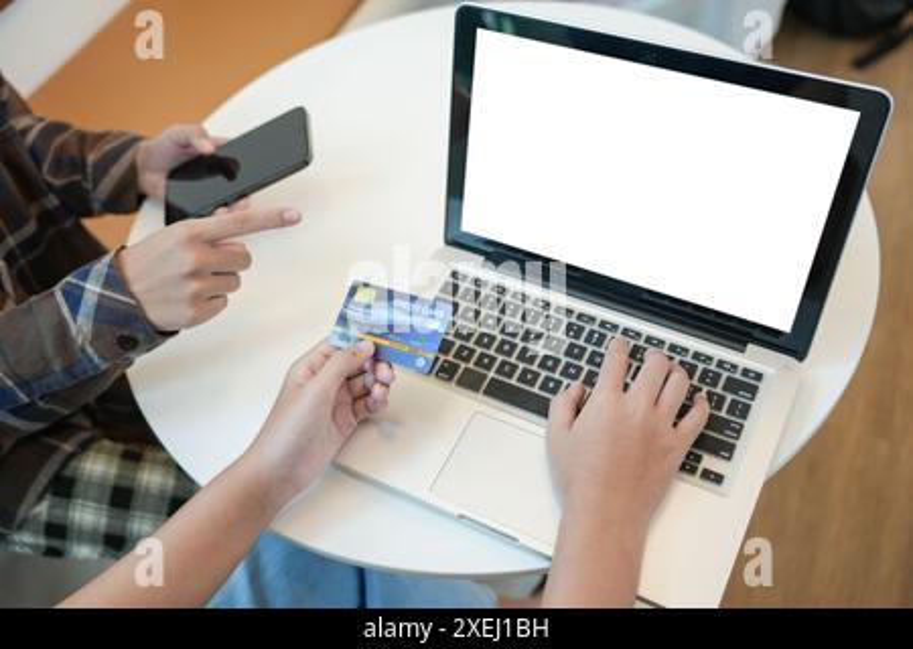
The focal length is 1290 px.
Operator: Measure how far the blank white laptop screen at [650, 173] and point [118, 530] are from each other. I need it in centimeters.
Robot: 53.4
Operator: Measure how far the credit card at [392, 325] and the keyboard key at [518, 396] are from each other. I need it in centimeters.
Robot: 11.0
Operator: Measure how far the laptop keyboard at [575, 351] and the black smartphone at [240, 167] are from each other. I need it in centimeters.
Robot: 35.4
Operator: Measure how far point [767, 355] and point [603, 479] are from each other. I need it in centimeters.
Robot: 17.8
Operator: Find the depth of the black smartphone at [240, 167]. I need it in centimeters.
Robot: 114.2
